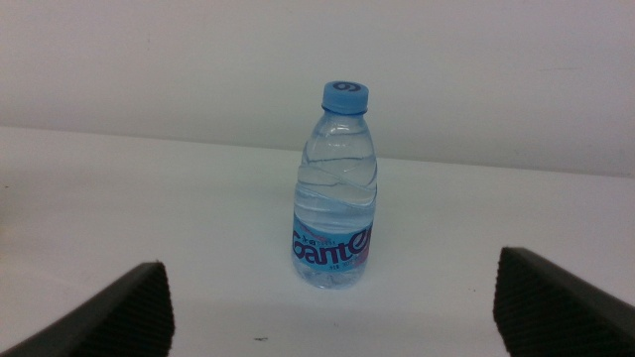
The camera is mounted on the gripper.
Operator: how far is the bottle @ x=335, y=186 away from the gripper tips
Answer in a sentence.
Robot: From the fingertips, the distance to the bottle @ x=335, y=186 comes to 21.2 centimeters.
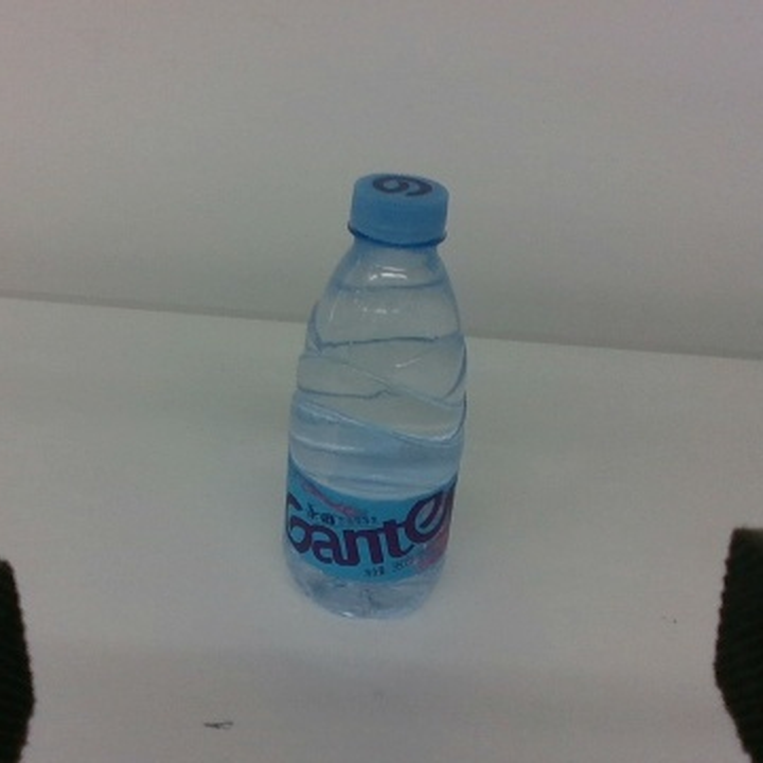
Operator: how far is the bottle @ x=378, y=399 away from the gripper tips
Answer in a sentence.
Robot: From the fingertips, the distance to the bottle @ x=378, y=399 comes to 21.2 centimeters.
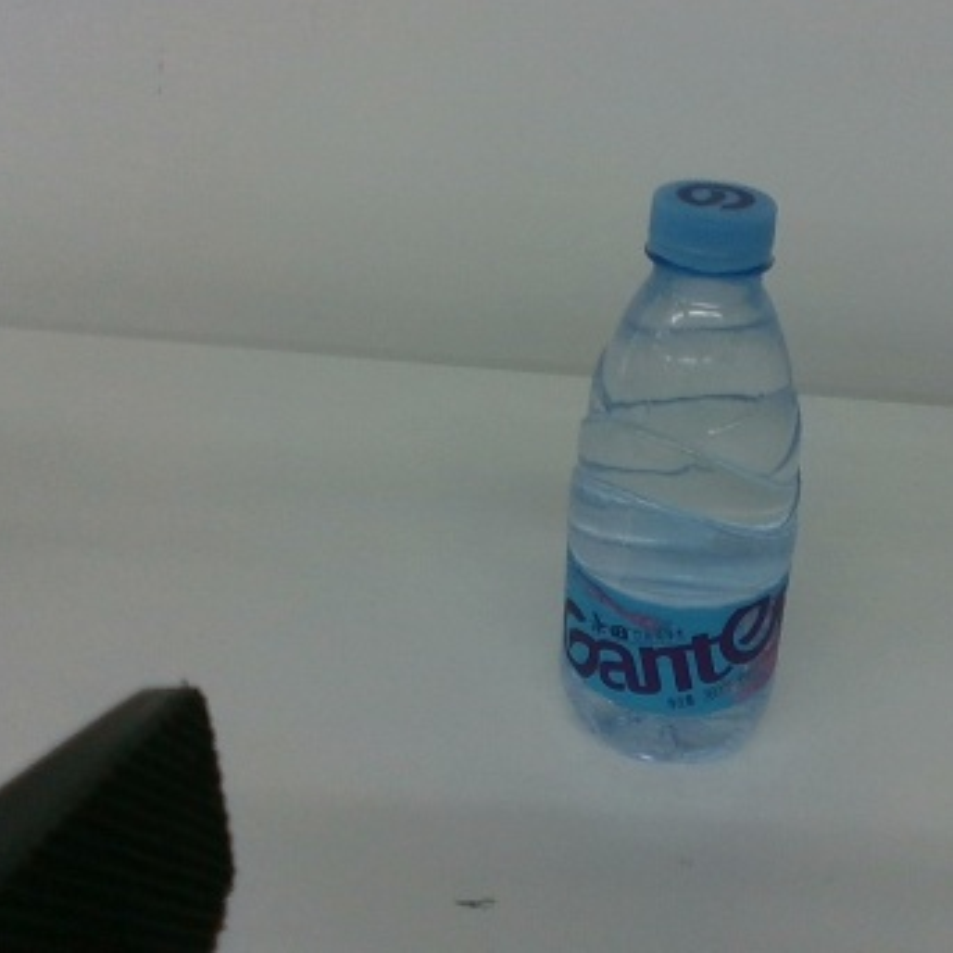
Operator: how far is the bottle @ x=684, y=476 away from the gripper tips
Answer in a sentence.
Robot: From the fingertips, the distance to the bottle @ x=684, y=476 comes to 21.2 centimeters.
